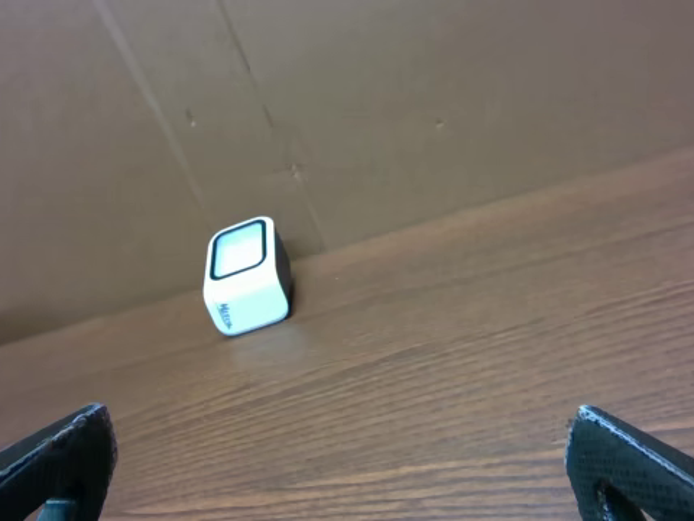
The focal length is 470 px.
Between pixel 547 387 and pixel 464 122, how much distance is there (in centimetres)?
35.5

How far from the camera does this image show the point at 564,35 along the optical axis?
1.690ft

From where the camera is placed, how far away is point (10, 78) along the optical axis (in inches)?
23.87

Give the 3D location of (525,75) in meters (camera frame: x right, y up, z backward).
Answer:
(0.205, 0.211, -0.537)

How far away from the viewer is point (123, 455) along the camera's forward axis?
419 millimetres

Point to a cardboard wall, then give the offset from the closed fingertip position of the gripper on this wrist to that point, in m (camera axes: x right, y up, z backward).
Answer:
[460,100], offset (0.137, 0.224, -0.463)

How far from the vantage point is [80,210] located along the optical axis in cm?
68.9

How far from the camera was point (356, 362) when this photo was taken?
0.418 meters

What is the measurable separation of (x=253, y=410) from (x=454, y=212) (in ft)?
1.187

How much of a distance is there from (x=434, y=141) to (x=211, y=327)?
0.360 metres

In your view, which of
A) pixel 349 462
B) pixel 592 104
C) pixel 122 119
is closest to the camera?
pixel 349 462

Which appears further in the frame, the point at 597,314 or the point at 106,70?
the point at 106,70

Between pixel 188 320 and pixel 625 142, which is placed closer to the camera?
pixel 625 142

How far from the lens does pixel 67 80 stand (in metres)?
0.598

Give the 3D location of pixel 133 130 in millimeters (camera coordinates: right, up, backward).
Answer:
(-286, 173, -621)

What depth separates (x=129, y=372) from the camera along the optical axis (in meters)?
0.555

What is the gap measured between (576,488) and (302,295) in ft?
1.585

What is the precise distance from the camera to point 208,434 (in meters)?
0.401
